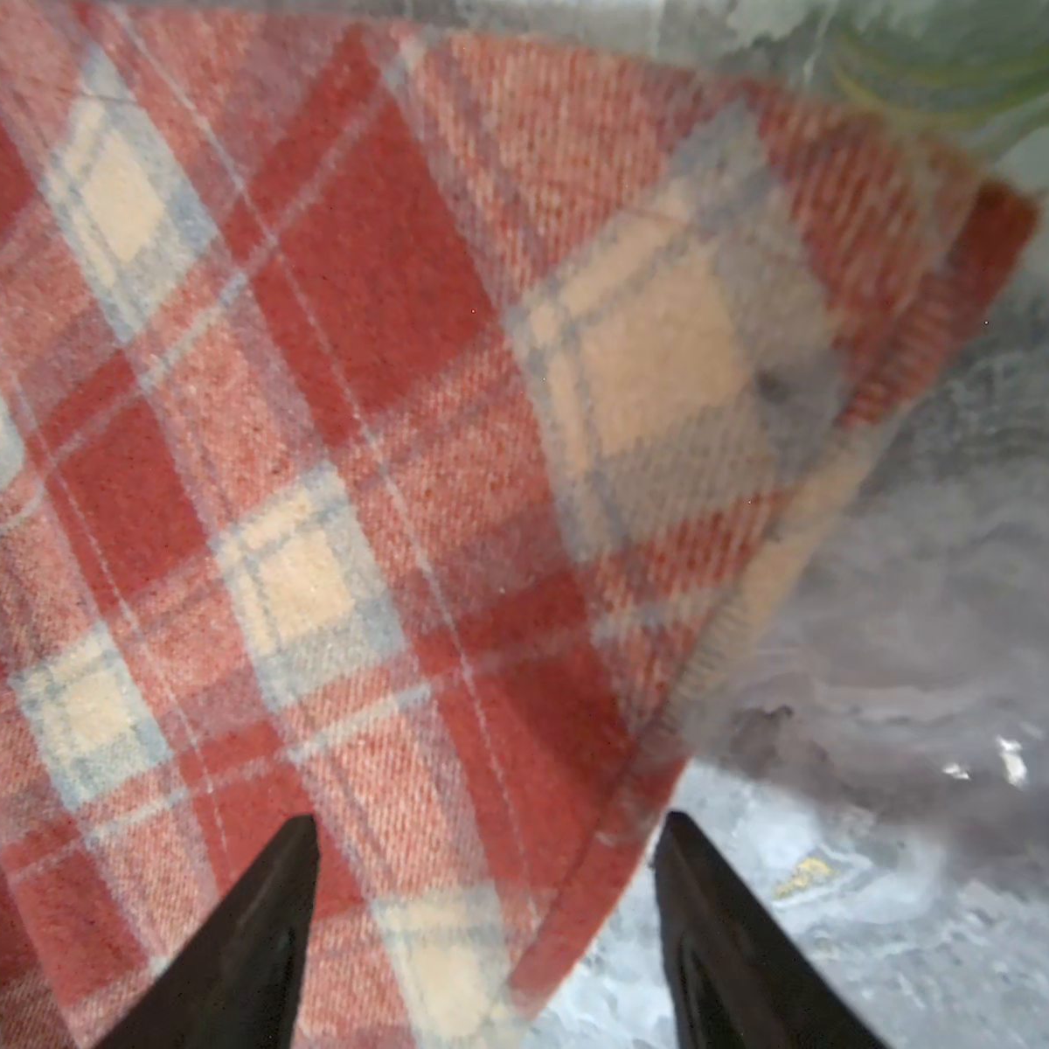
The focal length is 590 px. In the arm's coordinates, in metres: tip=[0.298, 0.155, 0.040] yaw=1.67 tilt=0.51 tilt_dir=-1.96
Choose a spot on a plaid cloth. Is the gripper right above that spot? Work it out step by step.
Plaid cloth: at (253, 399)
Going straight down, the gripper lands at: (536, 760)
Offset right in the image ≈ -0.065 m
Offset up in the image ≈ 0.065 m
Image right, in the arm's axes = (cos(yaw), sin(yaw)) = (cos(1.67), sin(1.67)) = (-0.099, 0.995)
Image up, in the arm's axes = (-sin(yaw), cos(yaw)) = (-0.995, -0.099)
Move = offset right × image right + offset up × image up = -0.065 × (-0.099, 0.995) + 0.065 × (-0.995, -0.099) = (-0.058, -0.071) m
New position = tip + move = (0.298, 0.155) + (-0.058, -0.071) = (0.240, 0.084) m
Length of the move = √((-0.058)² + (-0.071)²) = 0.092 m
Lined up (within 0.02 m)? 0.092 ≥ 0.02, so no
